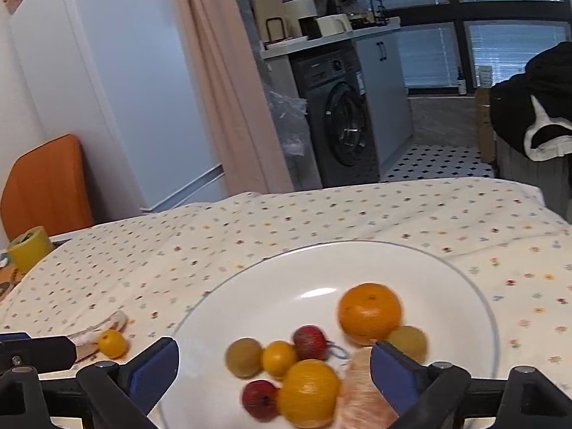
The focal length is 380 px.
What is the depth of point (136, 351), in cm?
30.9
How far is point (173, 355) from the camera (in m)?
0.120
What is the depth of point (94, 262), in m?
0.494
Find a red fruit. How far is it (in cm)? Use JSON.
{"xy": [260, 394], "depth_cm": 21.1}
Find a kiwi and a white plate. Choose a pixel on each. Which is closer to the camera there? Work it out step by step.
Kiwi: at (242, 357), depth ≈ 24.0 cm
White plate: at (297, 288), depth ≈ 29.4 cm
Compare the depths: 24.0 < 29.4
Closer: kiwi
